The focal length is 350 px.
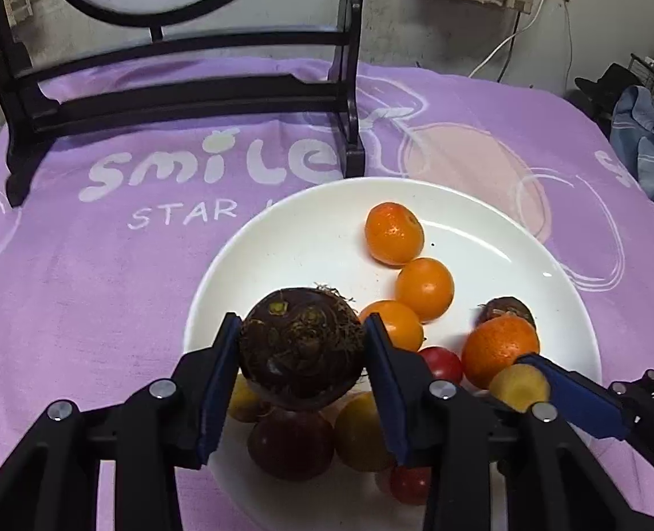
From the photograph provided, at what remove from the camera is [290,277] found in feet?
0.730

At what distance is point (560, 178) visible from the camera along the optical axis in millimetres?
315

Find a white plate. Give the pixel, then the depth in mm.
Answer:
[249, 249], 211 mm

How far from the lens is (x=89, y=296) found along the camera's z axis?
199 millimetres

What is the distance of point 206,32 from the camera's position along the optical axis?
238 millimetres

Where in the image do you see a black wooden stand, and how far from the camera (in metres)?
(169,106), 0.284 metres

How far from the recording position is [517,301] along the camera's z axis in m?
0.208

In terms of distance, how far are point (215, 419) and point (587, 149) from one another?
511 millimetres

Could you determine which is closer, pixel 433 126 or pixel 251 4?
pixel 433 126

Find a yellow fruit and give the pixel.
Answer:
(519, 387)

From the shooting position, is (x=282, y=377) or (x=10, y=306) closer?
(x=282, y=377)

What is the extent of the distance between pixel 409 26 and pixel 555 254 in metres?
0.824

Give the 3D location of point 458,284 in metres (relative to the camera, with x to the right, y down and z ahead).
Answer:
(0.093, 0.014, 0.236)

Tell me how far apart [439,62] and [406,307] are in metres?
0.970

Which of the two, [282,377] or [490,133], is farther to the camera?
[490,133]

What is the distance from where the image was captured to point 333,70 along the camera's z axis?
0.302 m

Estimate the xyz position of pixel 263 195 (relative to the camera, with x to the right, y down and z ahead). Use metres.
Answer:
(-0.048, -0.054, 0.262)

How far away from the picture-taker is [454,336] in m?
0.213

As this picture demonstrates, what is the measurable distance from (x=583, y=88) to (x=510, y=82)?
0.277 m

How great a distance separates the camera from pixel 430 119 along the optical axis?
0.346 m
